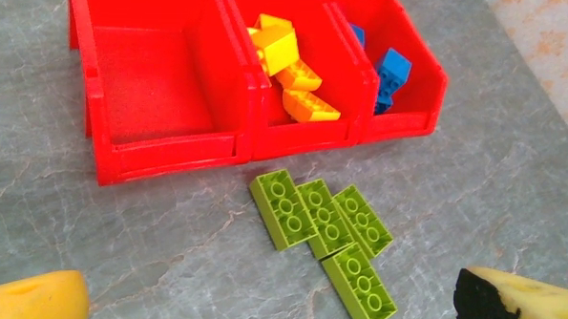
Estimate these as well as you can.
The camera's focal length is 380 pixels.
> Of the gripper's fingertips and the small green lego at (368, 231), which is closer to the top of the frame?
the small green lego at (368, 231)
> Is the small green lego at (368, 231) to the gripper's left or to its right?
right
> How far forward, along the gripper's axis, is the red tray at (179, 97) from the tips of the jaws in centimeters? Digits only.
26.5
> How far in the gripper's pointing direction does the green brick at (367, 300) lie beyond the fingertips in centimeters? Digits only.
15.2
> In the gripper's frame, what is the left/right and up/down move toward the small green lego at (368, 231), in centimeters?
9.3 to the right / 14.8 down
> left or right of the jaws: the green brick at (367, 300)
right
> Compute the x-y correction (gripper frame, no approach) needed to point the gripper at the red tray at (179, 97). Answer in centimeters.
8.3 to the left / 3.7 down
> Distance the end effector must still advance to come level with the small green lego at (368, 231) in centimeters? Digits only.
21.2
